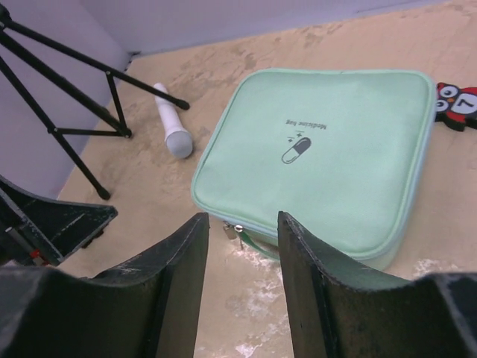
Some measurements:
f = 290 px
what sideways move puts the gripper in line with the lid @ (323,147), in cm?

For the lid @ (323,147): 8.9 cm right.

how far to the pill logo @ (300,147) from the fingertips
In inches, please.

About 8.3 in.

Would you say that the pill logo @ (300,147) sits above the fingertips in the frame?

Yes.

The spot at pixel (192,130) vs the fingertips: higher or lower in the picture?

In the picture, the spot at pixel (192,130) appears higher than the fingertips.

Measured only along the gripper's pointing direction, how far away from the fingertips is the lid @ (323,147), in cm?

About 15.8 cm along the axis.

